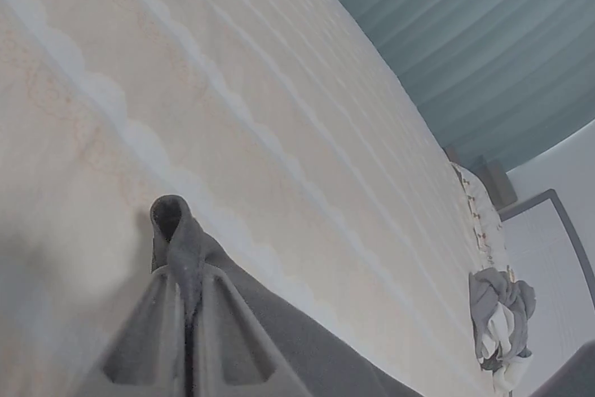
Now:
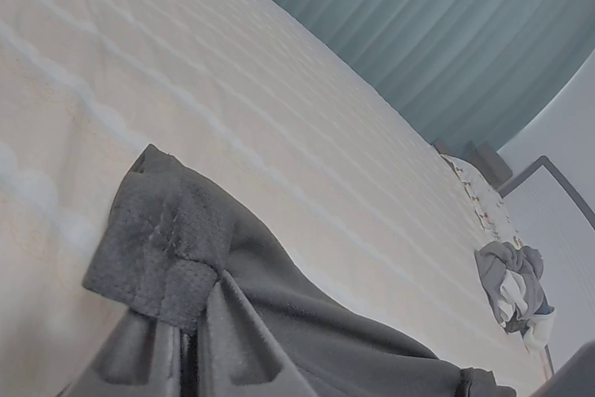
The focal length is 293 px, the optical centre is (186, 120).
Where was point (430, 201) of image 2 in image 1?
[437, 209]
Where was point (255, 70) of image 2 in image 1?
[267, 10]
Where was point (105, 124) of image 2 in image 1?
[13, 13]
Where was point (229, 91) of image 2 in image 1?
[225, 20]
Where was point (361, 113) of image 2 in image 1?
[381, 95]
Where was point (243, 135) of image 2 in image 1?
[231, 74]
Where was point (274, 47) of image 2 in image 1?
out of view
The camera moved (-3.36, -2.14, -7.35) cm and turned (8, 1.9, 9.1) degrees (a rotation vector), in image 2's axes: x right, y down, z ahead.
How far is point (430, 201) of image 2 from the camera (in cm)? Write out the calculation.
Same point in image 1: (437, 209)
Lens distortion: too large to triangulate
Depth ≈ 52.7 cm
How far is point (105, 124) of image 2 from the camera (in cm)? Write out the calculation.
Same point in image 1: (13, 13)
Lens distortion: too large to triangulate
Depth ≈ 19.3 cm
